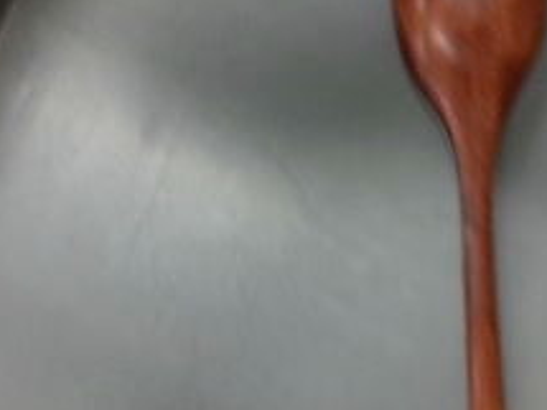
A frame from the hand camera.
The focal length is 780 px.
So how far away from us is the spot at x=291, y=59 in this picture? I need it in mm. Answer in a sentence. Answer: Relative to the camera, the spot at x=291, y=59 sits at a depth of 223 mm.
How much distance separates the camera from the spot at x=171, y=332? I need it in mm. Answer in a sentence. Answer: The spot at x=171, y=332 lies at roughly 239 mm from the camera.
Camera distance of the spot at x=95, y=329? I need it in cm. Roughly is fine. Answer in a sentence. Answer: The estimated depth of the spot at x=95, y=329 from the camera is 24 cm.
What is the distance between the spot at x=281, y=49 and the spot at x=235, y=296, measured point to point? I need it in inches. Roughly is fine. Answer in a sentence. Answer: The vector from the spot at x=281, y=49 to the spot at x=235, y=296 has a length of 3 in.
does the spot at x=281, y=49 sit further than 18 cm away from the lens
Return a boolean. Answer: True
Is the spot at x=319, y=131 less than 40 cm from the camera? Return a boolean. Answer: True
